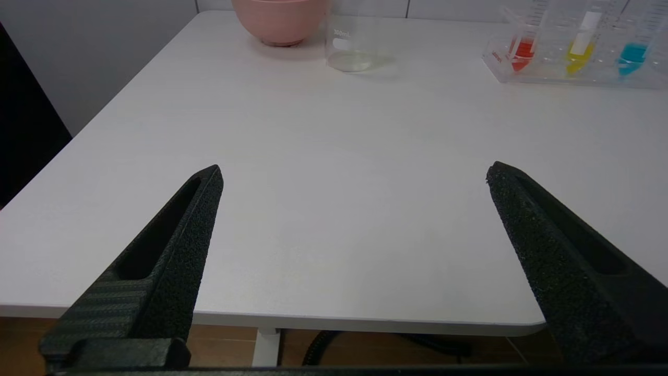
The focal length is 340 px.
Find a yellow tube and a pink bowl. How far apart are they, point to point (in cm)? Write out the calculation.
Yellow tube: pixel (580, 45), depth ≈ 46.0 cm
Pink bowl: pixel (282, 18), depth ≈ 47.4 cm
Offset across the image ≈ 41.6 cm
Depth offset = 47.4 − 46.0 = 1.4 cm
Total distance = √(offset across the image² + depth offset²) = √(41.6² + 1.4²) = 41.6 cm
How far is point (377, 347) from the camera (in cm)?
85.0
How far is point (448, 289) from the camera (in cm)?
23.1
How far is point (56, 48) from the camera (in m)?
0.718
